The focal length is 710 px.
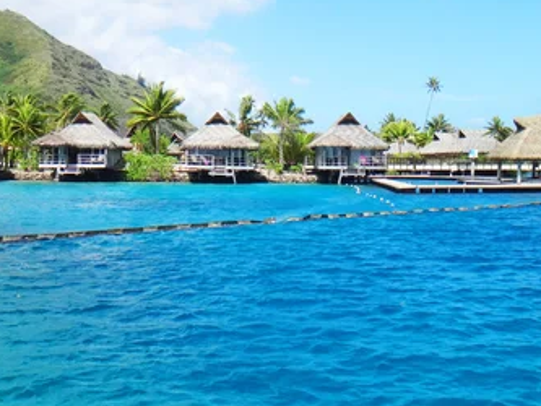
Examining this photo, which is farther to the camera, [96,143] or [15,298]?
[96,143]

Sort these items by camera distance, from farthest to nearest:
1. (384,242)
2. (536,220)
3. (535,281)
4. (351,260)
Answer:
(536,220)
(384,242)
(351,260)
(535,281)

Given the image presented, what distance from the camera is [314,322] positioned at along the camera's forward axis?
36.0ft

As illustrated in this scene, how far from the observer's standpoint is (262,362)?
28.7 ft

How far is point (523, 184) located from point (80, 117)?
34.7 meters

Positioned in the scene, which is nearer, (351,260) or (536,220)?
(351,260)

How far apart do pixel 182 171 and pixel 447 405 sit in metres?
53.8

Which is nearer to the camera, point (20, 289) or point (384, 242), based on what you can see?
point (20, 289)

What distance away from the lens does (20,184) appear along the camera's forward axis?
54.4 m

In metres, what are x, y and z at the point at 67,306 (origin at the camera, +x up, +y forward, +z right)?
(-1.75, 11.83, -3.45)

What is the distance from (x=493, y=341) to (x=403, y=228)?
54.2 ft

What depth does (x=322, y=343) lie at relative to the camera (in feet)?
31.8

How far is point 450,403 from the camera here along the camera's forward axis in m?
7.37

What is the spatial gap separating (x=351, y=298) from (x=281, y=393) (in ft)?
18.6

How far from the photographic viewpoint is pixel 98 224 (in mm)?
26773

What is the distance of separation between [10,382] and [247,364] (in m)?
2.78

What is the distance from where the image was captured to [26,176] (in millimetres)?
59437

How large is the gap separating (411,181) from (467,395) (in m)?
52.7

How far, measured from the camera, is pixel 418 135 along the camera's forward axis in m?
76.7

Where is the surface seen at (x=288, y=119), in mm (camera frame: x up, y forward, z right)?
(7760, 66743, 1654)

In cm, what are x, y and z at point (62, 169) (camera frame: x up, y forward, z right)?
(269, 5763, -1696)

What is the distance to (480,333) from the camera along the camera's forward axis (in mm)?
10360

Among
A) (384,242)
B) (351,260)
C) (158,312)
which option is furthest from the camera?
(384,242)
